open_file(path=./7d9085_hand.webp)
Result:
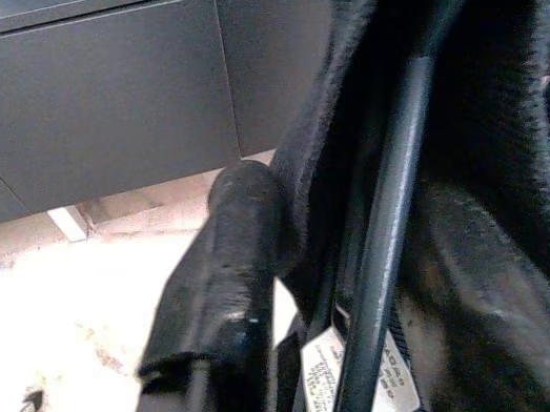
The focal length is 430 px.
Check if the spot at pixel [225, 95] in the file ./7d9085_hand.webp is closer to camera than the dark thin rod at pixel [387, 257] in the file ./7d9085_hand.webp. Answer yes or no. no
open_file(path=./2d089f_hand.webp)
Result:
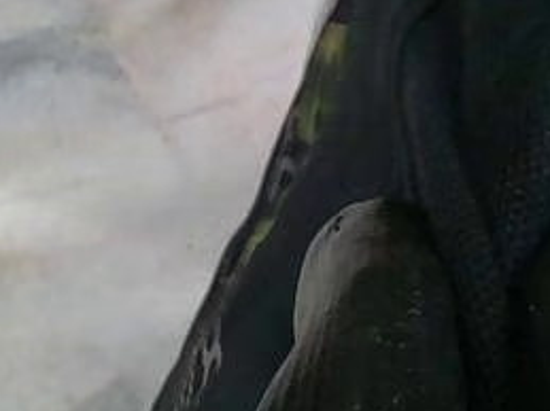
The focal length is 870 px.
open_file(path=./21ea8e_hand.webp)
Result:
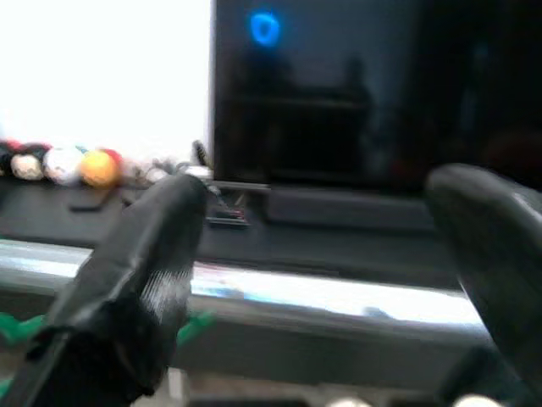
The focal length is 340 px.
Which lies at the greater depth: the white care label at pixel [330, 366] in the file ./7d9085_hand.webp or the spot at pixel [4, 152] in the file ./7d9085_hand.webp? the spot at pixel [4, 152] in the file ./7d9085_hand.webp
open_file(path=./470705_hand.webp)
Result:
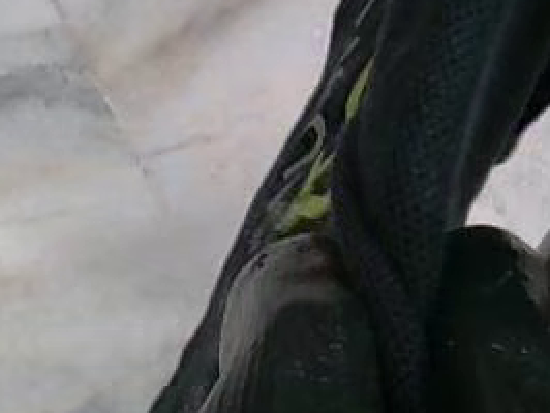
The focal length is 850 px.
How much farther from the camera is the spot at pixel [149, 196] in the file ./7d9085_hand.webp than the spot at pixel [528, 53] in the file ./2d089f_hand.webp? 921 millimetres
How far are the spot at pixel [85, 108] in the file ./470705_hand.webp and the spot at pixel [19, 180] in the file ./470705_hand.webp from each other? approximately 104 millimetres
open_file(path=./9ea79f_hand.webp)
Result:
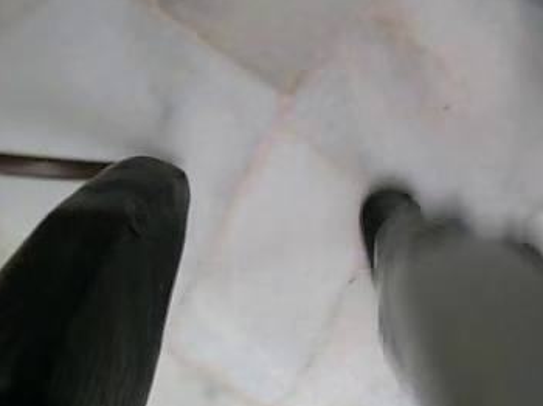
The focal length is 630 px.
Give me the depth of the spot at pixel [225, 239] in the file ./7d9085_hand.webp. approximately 66 millimetres
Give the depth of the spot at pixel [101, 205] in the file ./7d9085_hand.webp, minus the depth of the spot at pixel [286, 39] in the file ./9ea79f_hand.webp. 379 millimetres
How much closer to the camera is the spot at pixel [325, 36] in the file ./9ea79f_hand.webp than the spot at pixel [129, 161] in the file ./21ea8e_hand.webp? 441 millimetres
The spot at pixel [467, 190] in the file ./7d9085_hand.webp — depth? approximately 70 millimetres
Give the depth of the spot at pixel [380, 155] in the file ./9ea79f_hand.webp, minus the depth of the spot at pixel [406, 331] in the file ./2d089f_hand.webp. 544 millimetres
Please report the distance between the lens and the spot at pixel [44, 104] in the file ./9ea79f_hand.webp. approximately 655 millimetres
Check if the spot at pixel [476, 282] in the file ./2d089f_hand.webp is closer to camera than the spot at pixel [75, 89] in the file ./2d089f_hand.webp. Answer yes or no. yes
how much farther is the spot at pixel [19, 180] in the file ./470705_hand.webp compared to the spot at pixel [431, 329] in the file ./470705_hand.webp approximately 769 millimetres
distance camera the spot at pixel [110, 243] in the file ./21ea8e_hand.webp approximately 67 millimetres
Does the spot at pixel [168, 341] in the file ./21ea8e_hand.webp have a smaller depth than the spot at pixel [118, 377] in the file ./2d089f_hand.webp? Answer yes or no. yes
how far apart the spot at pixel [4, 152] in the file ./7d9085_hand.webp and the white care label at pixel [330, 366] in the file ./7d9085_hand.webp approximately 647 millimetres
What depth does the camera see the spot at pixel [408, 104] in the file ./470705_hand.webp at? approximately 75 millimetres
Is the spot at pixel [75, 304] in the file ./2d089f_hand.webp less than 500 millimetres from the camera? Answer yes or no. no
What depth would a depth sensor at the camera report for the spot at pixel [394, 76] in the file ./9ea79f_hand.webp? approximately 598 millimetres
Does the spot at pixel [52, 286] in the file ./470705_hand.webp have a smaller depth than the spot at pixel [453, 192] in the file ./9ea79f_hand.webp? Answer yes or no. no
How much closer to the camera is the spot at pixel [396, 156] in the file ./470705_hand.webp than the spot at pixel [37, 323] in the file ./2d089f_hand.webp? 693 millimetres
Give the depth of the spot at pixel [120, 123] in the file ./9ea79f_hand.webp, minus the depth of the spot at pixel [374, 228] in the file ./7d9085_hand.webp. 579 millimetres
